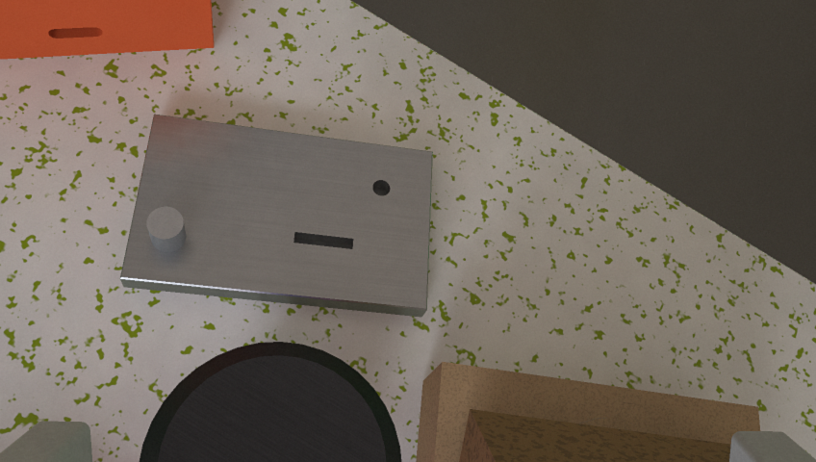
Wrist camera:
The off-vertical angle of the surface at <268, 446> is 90 deg.
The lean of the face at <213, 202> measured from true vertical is 90 deg.
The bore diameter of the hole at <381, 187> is 0.7 centimetres.
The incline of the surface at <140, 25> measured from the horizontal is 90 deg.
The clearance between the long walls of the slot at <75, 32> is 0.6 centimetres.
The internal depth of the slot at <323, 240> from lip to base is 0.7 centimetres.
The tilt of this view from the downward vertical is 25 deg.
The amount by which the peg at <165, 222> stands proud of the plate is 1.4 centimetres.
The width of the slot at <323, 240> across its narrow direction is 0.5 centimetres.
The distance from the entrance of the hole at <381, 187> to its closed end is 0.7 centimetres.
